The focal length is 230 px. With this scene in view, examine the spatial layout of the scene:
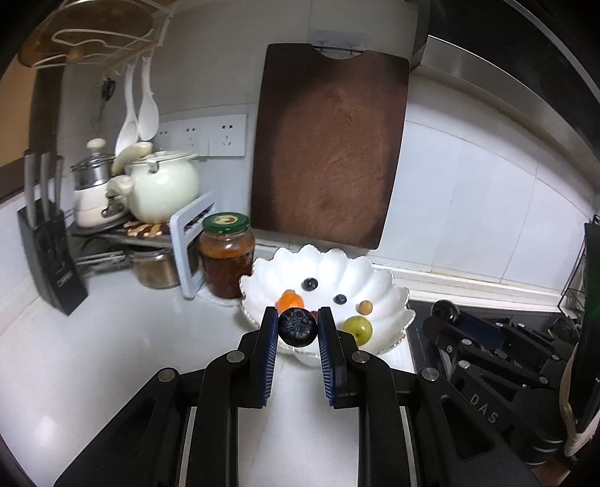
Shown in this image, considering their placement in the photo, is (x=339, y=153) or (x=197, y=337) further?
(x=339, y=153)

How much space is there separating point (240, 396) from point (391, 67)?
18.83 inches

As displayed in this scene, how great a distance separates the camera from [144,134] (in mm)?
346

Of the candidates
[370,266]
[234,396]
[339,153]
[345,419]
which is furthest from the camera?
[370,266]

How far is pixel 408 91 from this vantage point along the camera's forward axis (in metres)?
0.320

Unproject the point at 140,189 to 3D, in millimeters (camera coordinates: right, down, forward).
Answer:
(-278, -115, 328)

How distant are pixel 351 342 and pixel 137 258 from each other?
0.425 metres

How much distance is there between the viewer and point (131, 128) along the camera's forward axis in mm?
338

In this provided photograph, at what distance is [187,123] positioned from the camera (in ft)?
1.361

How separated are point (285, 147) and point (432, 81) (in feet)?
1.095

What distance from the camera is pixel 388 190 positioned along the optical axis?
0.393 metres

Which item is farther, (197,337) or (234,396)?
(197,337)

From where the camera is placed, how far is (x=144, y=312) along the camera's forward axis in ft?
1.163

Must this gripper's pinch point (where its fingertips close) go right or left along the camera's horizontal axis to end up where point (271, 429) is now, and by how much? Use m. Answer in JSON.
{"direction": "left", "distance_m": 0.030}

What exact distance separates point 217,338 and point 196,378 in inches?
11.74

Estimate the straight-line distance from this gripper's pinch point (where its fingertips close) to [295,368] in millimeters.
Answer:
216

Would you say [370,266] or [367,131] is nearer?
[367,131]

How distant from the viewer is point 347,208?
425 mm

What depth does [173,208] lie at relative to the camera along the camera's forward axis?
375 mm

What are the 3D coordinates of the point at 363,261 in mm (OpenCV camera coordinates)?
(137, 15, 468)

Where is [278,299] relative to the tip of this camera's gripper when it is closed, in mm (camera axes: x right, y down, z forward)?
(-35, 48, 289)

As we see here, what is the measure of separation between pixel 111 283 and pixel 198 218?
0.275 meters

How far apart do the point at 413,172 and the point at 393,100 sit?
0.149 meters

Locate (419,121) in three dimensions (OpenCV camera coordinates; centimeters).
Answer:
(23.6, -25.5, 34.4)

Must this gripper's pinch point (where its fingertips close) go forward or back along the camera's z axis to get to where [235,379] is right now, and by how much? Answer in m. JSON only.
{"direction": "back", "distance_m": 0.063}

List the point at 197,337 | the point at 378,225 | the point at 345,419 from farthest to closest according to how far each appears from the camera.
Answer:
1. the point at 378,225
2. the point at 197,337
3. the point at 345,419

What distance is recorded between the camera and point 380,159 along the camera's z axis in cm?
37.1
